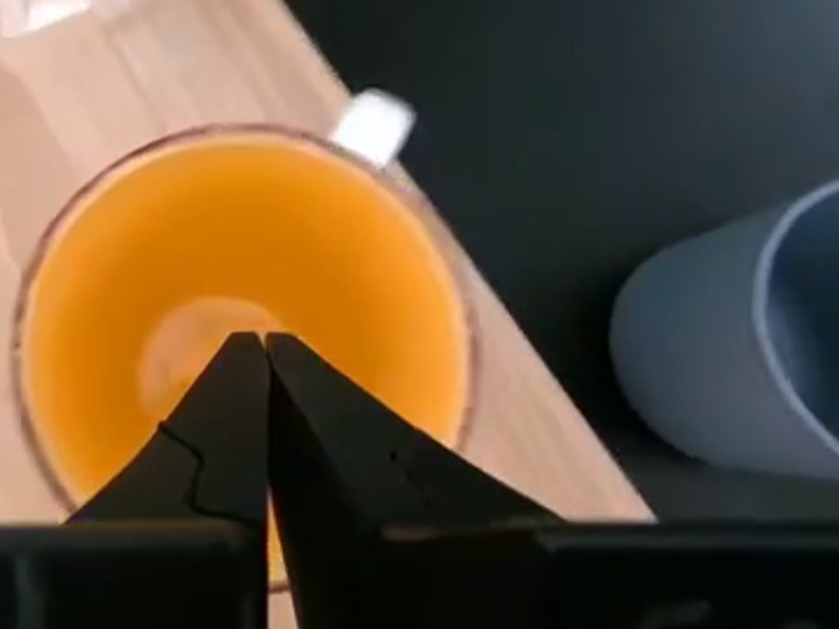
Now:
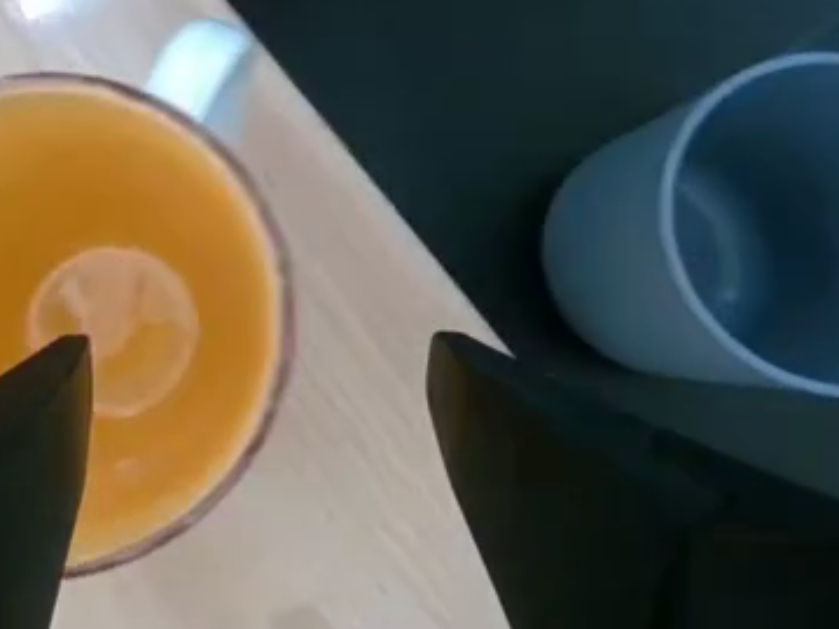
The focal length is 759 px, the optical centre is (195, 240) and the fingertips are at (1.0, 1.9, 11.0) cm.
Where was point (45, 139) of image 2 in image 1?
[225, 186]
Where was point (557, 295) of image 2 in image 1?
[627, 385]
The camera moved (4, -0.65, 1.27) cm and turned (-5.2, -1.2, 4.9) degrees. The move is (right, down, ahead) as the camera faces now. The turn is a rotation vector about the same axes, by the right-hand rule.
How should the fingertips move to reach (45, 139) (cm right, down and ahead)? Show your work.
Match in image 1: (225, 186)
Lens distortion: small
Corrected for the turn = (225, 186) rotated by (5.2, 1.2, -4.9) degrees = (234, 113)
Parallax in x = 234 - 45 = 189 px
Pixels from centre = 234 - 195 = 39 px
Depth = (focal length * move right - pixels from centre * move ahead) / parallax = (759 * 4 - 39 * 1.27) / 189 = (3036 - 49.53) / 189 = 2986.47 / 189 = 15.8 cm
Right of the camera = (x - centre x) * depth / focal length = (45 - 195) * 15.8 / 759 = -3.1 cm
Down from the camera = (y - centre y) * depth / focal length = (139 - 240) * 15.8 / 759 = -2.1 cm
Offset = (right, down, depth) - fingertips = (-3.1, -2.1, 15.8) - (1.0, 1.9, 11.0) = (-4.1, -4.0, 4.8) cm
Would closing now pinch that exact spot? no
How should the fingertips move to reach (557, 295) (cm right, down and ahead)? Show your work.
Match in image 1: (627, 385)
Lens distortion: small
Corrected for the turn = (627, 385) rotated by (5.2, 1.2, -4.9) degrees = (651, 278)
Parallax in x = 651 - 557 = 94 px
Pixels from centre = 651 - 195 = 456 px
Depth = (focal length * move right - pixels from centre * move ahead) / parallax = (759 * 4 - 456 * 1.27) / 94 = (3036 - 579.12) / 94 = 2456.88 / 94 = 26.1 cm
Right of the camera = (x - centre x) * depth / focal length = (557 - 195) * 26.1 / 759 = 12.4 cm
Down from the camera = (y - centre y) * depth / focal length = (295 - 240) * 26.1 / 759 = 1.9 cm
Offset = (right, down, depth) - fingertips = (12.4, 1.9, 26.1) - (1.0, 1.9, 11.0) = (11.4, 0.0, 15.1) cm
Would closing now pinch that exact spot? no
